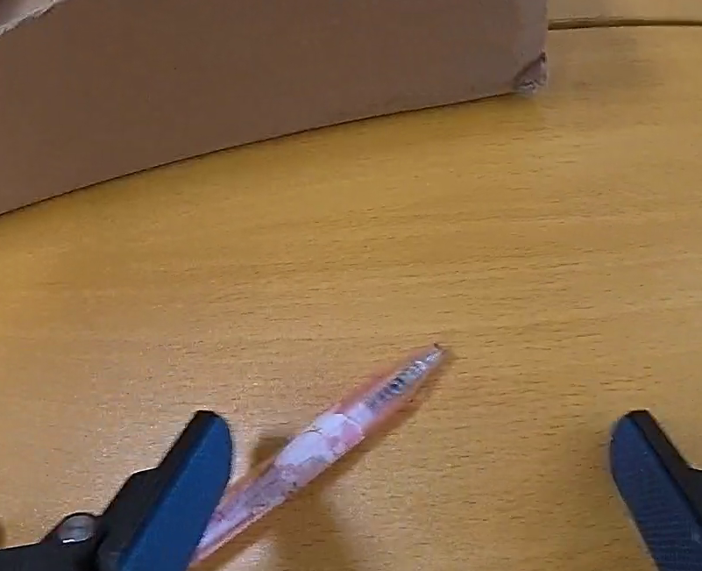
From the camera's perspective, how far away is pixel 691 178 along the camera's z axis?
13.9 centimetres

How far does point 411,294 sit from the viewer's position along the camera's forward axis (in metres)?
0.143

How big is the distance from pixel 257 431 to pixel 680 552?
4.06 inches

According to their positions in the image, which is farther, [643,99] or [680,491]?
[643,99]

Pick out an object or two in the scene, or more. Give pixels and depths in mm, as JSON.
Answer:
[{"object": "cardboard box", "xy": [252, 15], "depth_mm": 124}]

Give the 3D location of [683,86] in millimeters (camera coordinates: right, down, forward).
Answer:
(115, -70, 154)

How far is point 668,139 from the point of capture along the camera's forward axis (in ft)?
0.481

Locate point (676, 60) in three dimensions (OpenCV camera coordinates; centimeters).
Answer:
(11.8, -8.3, 16.0)

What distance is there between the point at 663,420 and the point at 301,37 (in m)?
0.136

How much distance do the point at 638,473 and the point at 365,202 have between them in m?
0.106

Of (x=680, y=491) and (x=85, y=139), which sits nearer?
(x=680, y=491)

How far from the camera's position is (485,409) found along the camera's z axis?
0.126m

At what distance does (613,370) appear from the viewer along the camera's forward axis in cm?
12.2

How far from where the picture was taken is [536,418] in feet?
0.399

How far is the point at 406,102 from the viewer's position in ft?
0.539

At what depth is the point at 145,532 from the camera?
0.075 m

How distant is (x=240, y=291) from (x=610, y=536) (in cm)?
11.8

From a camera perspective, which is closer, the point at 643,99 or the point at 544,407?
the point at 544,407
